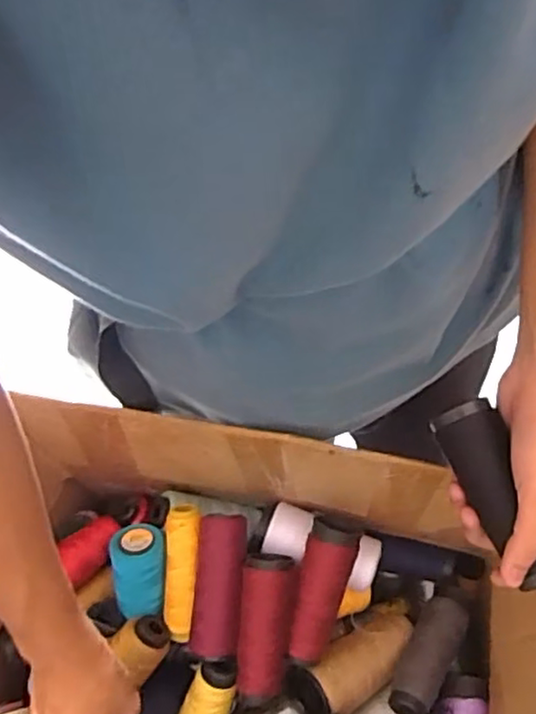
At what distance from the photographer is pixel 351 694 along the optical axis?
0.529 m

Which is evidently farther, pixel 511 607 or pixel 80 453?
pixel 80 453

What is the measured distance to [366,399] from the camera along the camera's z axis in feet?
1.518

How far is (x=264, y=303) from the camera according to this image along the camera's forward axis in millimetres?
354

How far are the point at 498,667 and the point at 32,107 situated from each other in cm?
52.7

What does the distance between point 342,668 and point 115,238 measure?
42.7cm

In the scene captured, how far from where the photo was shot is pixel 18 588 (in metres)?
0.396

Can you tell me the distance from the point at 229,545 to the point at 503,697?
9.98 inches

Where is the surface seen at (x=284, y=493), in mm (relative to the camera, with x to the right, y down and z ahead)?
(16, 122, 583)

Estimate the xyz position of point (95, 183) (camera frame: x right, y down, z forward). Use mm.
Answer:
(-56, -57, 236)

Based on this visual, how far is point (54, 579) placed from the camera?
1.357 ft

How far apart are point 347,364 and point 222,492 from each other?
0.833 ft

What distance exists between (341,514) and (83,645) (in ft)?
0.805

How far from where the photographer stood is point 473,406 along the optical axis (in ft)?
1.264

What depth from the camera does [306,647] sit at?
530mm

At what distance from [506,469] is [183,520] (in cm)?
29.0

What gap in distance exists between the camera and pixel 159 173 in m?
0.243

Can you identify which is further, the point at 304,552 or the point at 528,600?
the point at 304,552

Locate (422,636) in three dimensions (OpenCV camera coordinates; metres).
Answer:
(0.136, 0.246, 0.554)

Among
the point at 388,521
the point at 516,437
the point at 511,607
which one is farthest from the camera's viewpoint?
the point at 388,521

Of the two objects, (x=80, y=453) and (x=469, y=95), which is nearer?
(x=469, y=95)

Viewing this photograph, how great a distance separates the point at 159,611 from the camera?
0.576m

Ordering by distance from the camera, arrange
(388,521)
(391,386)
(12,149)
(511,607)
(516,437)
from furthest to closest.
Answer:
(388,521) → (511,607) → (391,386) → (516,437) → (12,149)
